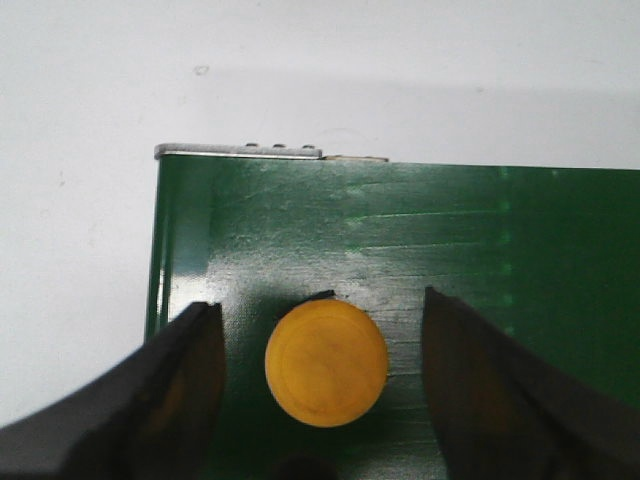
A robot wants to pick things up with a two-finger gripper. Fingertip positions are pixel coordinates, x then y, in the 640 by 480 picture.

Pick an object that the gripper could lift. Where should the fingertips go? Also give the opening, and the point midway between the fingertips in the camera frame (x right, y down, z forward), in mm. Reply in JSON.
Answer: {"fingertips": [[250, 397], [391, 310]], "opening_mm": 68, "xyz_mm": [1, 57, 206]}

